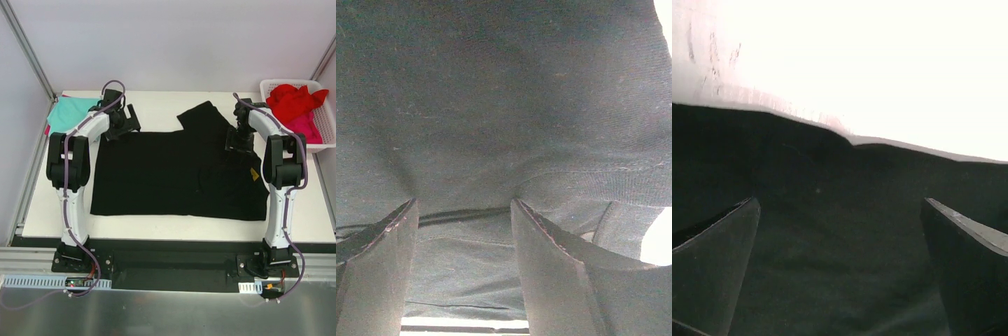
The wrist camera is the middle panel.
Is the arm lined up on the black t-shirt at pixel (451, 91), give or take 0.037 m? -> No
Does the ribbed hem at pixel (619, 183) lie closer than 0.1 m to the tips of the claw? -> Yes
